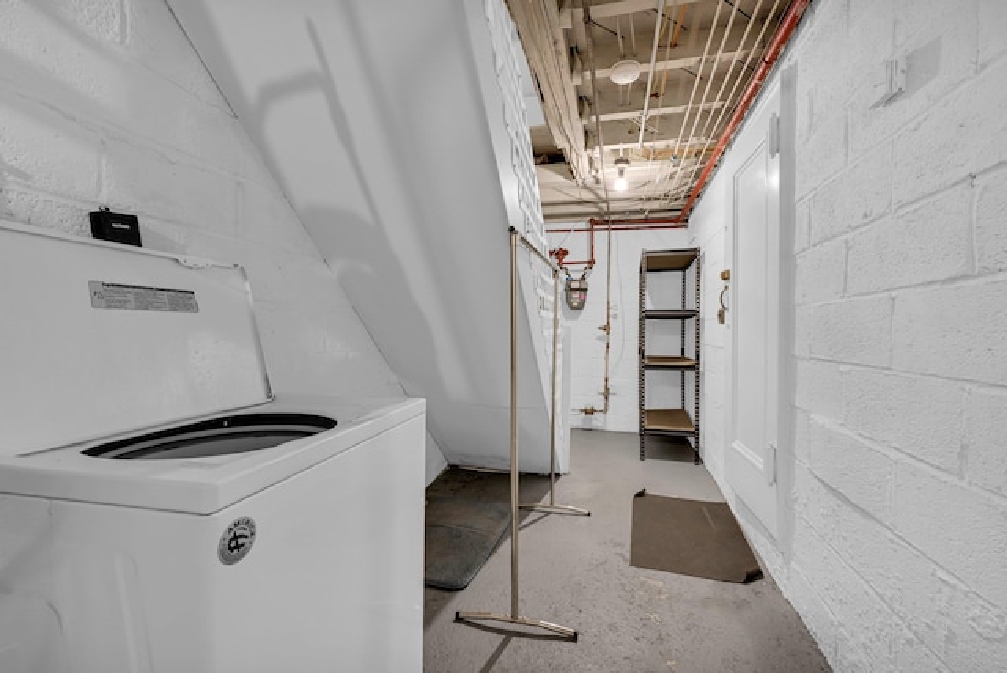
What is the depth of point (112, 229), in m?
0.90
